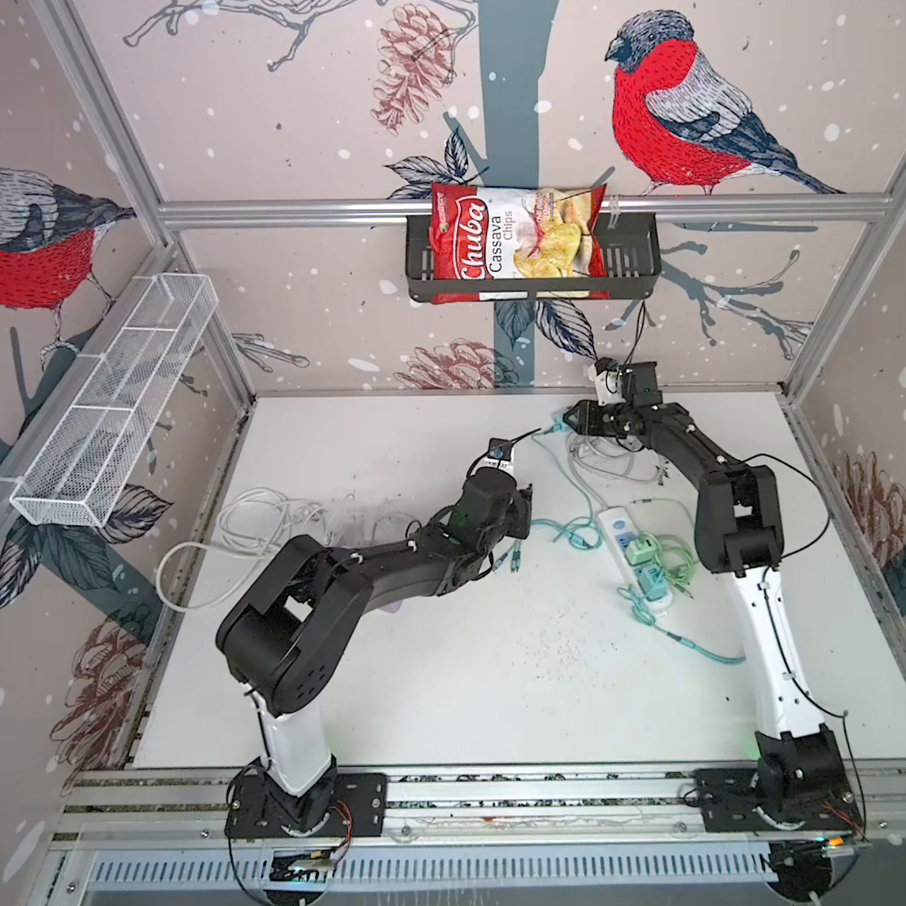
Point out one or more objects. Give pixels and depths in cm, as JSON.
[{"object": "white wire mesh shelf", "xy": [116, 397], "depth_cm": 80.7}, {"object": "red cassava chips bag", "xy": [477, 231], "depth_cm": 90.7}]
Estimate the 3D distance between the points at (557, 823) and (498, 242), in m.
0.824
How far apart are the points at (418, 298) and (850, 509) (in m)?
0.898
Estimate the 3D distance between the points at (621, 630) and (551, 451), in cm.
35.5
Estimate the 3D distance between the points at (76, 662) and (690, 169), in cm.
117.5
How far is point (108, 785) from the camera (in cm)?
77.3
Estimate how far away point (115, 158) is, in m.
0.873
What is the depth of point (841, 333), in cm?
114.0
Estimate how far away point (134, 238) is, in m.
0.946
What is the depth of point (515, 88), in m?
0.863
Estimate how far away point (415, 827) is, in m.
0.731
